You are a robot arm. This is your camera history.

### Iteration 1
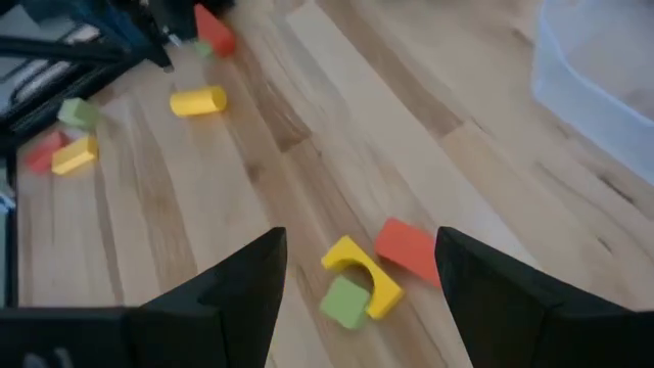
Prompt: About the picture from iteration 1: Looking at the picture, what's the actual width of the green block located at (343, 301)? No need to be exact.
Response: 32 millimeters.


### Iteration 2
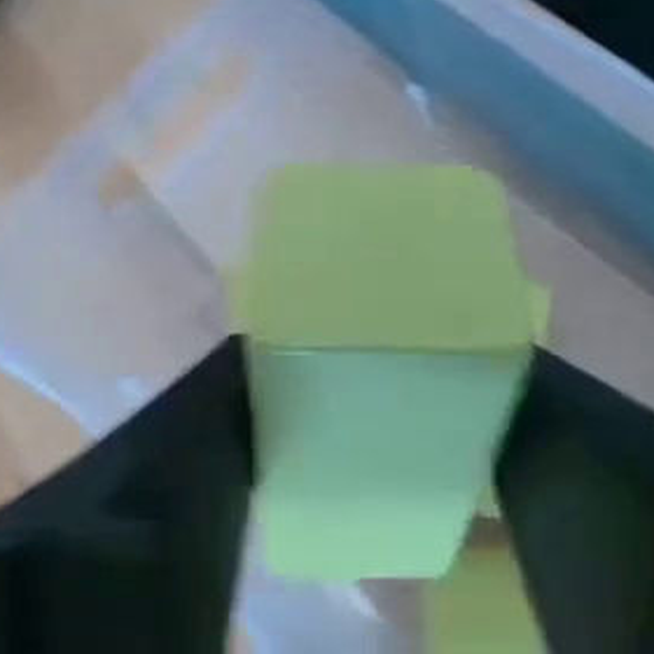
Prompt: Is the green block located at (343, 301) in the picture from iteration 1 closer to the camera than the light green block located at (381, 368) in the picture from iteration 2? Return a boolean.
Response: False

